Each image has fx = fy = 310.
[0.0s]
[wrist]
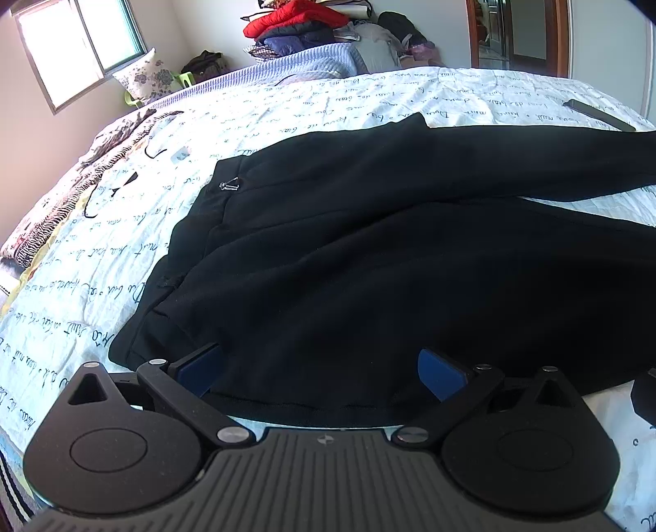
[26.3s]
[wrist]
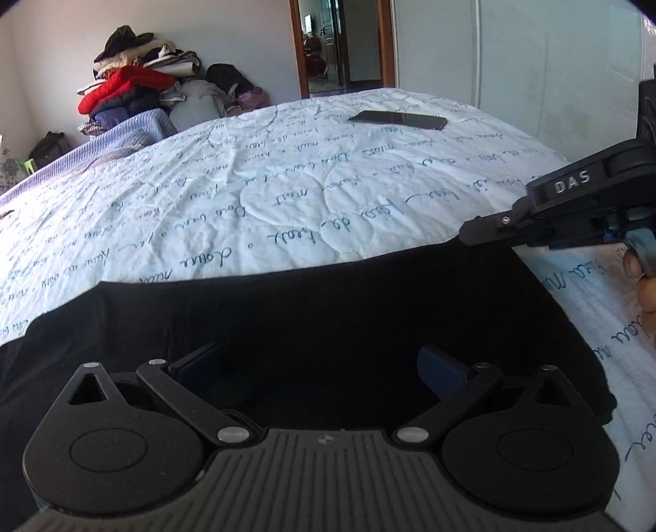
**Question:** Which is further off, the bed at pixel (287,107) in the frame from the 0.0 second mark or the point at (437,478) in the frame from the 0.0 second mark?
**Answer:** the bed at pixel (287,107) in the frame from the 0.0 second mark

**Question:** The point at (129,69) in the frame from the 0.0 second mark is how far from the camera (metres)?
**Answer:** about 1.633 metres

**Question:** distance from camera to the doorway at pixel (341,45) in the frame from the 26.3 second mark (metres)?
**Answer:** about 3.154 metres

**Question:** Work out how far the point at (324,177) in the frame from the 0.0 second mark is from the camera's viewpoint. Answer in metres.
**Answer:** about 0.324 metres

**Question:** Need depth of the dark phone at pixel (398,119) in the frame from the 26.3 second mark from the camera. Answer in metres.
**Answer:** about 0.440 metres

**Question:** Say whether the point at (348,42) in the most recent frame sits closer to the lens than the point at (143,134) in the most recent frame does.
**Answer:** no

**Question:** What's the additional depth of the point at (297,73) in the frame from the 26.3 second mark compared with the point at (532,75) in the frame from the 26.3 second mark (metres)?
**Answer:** about 1.649 metres

